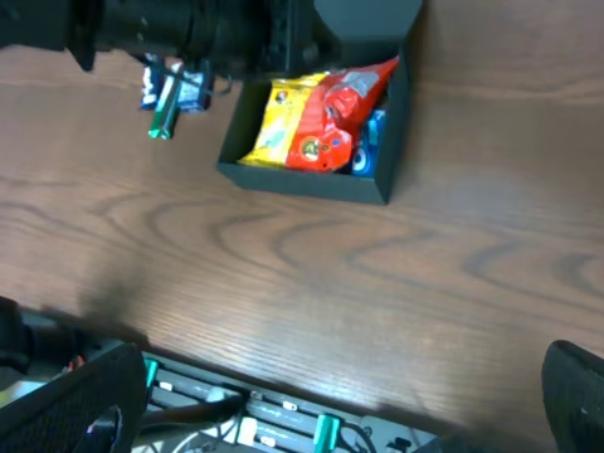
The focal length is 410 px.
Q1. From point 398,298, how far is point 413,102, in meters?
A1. 0.254

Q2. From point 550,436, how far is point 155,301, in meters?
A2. 0.479

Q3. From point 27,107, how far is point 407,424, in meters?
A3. 0.835

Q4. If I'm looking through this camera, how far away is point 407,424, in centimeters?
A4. 40.6

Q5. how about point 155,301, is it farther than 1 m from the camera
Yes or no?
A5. no

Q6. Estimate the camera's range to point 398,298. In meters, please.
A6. 0.448

